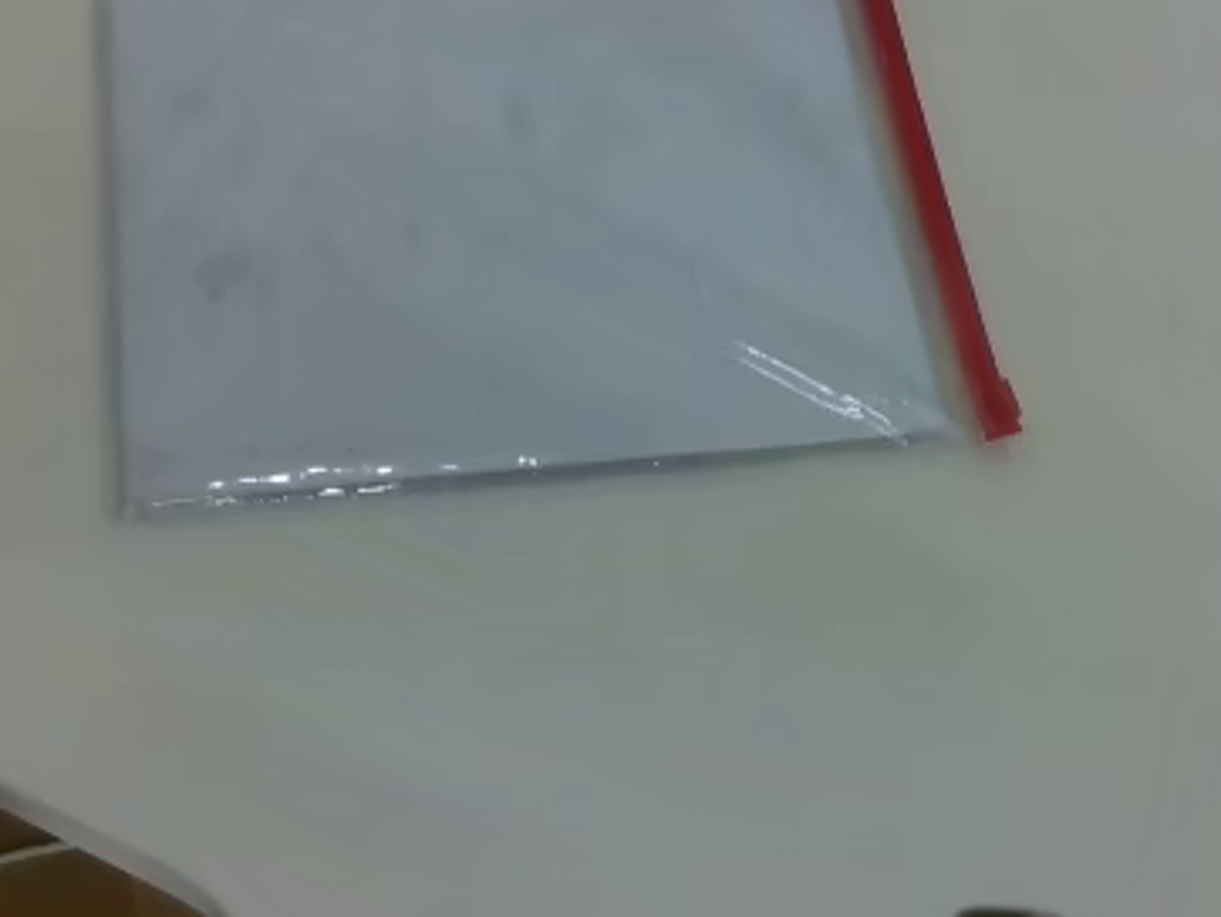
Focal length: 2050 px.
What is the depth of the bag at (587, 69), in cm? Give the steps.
Physical size ≈ 23.3 cm
Opposite edges: (103, 92), (901, 55)
Apparent size = √((901 - 103)² + (92 - 55)²) = 799 px
Depth = focal length × physical size / apparent size = 2050 × 23.3 / 799 = 59.8 cm
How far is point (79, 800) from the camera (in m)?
0.48
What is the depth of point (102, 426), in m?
0.53
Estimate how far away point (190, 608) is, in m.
0.51
